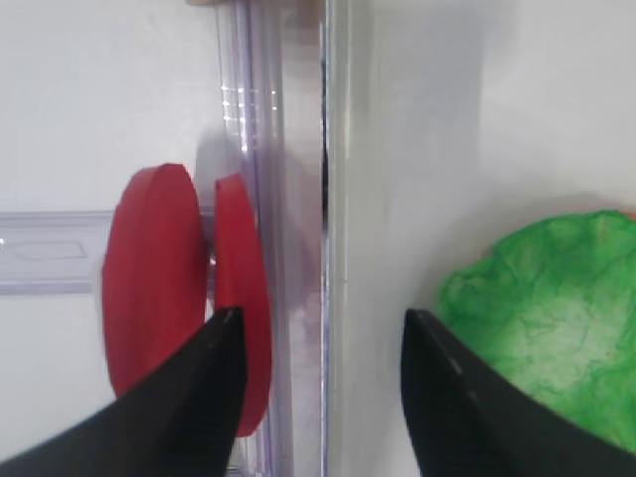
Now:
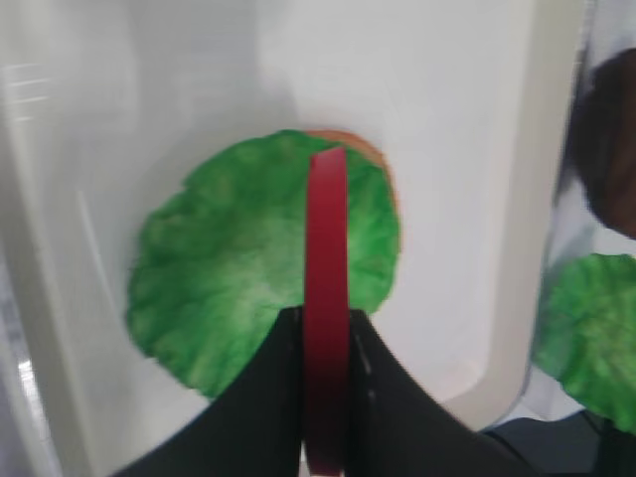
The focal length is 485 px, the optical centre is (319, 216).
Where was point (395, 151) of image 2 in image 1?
out of view
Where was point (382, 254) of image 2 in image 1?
out of view
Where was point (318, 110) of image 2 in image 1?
[635, 191]
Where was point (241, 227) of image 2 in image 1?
[538, 301]
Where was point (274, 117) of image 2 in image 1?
[585, 194]
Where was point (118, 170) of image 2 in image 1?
[425, 227]
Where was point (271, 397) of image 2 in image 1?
on the gripper
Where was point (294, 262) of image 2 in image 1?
[584, 348]
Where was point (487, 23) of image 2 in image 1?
out of view
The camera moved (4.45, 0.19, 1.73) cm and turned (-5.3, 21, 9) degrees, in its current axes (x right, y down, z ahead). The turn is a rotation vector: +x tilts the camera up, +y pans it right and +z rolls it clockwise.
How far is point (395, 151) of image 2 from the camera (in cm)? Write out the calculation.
Same point in image 1: out of view, so can't triangulate
Depth ≈ 23.2 cm
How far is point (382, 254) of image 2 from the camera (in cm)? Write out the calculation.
Same point in image 1: out of view, so can't triangulate
Depth ≈ 22.7 cm
